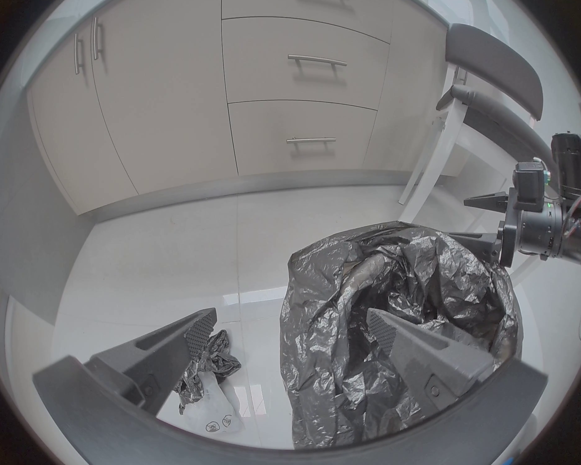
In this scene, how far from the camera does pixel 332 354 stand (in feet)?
0.278

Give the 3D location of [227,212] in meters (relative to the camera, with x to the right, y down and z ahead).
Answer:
(-0.222, -0.069, 0.538)

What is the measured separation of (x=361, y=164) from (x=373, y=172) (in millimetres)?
148

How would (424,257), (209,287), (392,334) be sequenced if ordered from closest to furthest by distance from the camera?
(392,334), (424,257), (209,287)

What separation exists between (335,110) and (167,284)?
673mm

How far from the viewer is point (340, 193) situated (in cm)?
64.3

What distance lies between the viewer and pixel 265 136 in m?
0.418

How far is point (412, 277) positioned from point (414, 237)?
42 mm

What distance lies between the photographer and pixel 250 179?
57.2 cm

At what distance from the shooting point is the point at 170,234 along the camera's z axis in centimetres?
46.0

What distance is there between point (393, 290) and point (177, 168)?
588 mm

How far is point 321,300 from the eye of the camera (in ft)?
0.337

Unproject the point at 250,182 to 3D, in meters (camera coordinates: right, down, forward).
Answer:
(-0.151, -0.189, 0.581)

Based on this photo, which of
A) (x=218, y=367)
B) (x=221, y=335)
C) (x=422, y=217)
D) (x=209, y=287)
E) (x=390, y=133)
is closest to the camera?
(x=218, y=367)

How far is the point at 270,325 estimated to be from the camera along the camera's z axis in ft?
1.023

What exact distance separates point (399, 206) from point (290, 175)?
49.0 centimetres

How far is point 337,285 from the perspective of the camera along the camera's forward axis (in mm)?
109

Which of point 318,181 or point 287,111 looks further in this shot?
point 318,181

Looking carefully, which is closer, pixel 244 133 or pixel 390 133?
pixel 244 133

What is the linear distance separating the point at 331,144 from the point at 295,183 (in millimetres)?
216

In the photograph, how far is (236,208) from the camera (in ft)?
1.819

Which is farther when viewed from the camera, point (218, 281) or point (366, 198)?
point (366, 198)

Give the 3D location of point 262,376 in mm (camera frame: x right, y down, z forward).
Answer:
(-51, 274, 239)
